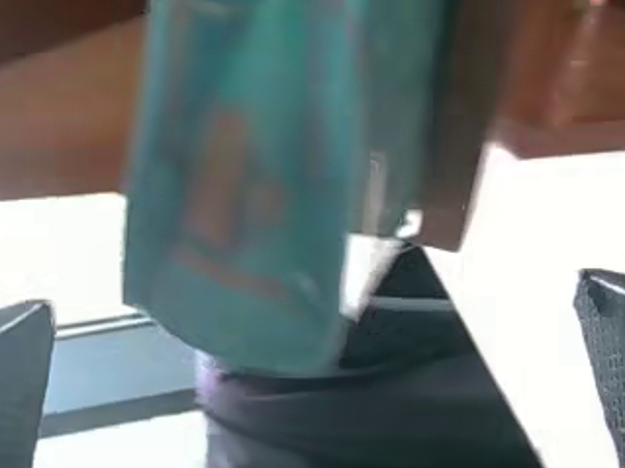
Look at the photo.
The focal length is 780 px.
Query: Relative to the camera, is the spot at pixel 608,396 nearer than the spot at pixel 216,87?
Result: No.
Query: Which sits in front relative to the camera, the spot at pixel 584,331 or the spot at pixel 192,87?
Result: The spot at pixel 192,87.
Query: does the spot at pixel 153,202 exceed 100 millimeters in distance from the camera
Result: No.
